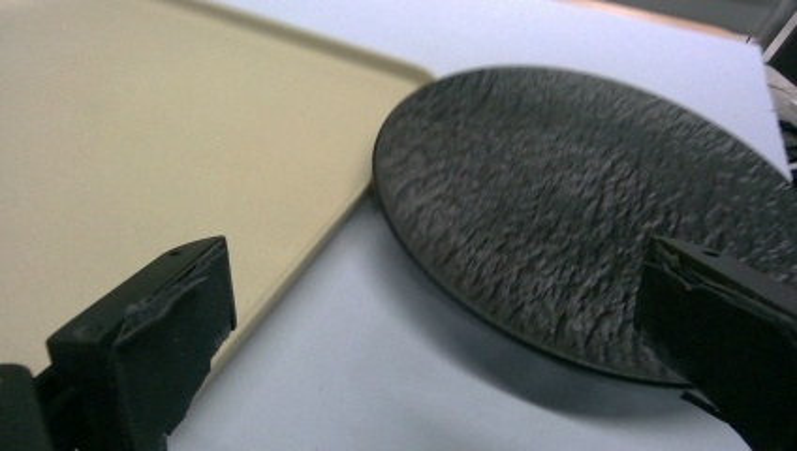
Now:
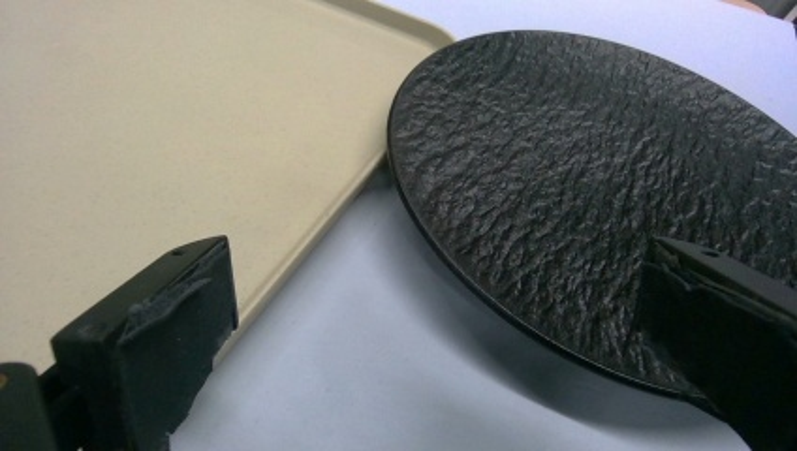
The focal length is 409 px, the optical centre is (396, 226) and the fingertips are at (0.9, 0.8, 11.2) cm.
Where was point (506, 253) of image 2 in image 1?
[481, 262]
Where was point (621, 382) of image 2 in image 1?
[586, 371]
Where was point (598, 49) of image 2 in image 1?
[567, 80]
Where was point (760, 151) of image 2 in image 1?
[720, 162]
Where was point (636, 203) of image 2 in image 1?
[605, 215]
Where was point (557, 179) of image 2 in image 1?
[531, 196]
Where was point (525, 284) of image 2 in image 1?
[497, 288]
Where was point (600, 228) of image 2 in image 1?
[571, 238]
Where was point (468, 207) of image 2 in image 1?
[447, 223]
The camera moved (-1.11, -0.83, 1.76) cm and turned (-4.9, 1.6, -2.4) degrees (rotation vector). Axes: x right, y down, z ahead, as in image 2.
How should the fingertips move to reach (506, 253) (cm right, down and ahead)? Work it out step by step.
Match in image 1: (481, 262)
Lens distortion: small
Corrected for the turn = (481, 262) rotated by (4.9, -1.6, 2.4) degrees = (468, 230)
Shift in x = 468 - 506 = -38 px
Pixels from centre = 468 - 396 = 72 px
Depth = (focal length · move right - pixels from centre · move ahead) / shift = (409 · (-1.11) - 72 · 1.76) / (-38) = (-453.99 - 126.72) / (-38) = -580.71 / (-38) = 15.3 cm
Right of the camera = (x - centre x) · depth / focal length = (506 - 396) · 15.3 / 409 = 4.1 cm
Down from the camera = (y - centre y) · depth / focal length = (253 - 226) · 15.3 / 409 = 1.0 cm
Offset = (right, down, depth) - fingertips = (4.1, 1.0, 15.3) - (0.9, 0.8, 11.2) = (3.2, 0.2, 4.1) cm
Would closing now pinch that exact spot? no
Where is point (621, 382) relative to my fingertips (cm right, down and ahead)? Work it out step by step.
Match in image 1: (586, 371)
Lens distortion: small
Corrected for the turn = (586, 371) rotated by (4.9, -1.6, 2.4) degrees = (562, 338)
Shift in x = 562 - 621 = -59 px
Pixels from centre = 562 - 396 = 166 px
Depth = (focal length · move right - pixels from centre · move ahead) / shift = (409 · (-1.11) - 166 · 1.76) / (-59) = (-453.99 - 292.16) / (-59) = -746.15 / (-59) = 12.6 cm
Right of the camera = (x - centre x) · depth / focal length = (621 - 396) · 12.6 / 409 = 6.9 cm
Down from the camera = (y - centre y) · depth / focal length = (382 - 226) · 12.6 / 409 = 4.8 cm
Offset = (right, down, depth) - fingertips = (6.9, 4.8, 12.6) - (0.9, 0.8, 11.2) = (6.0, 4.0, 1.4) cm
Would closing now pinch that exact spot? no
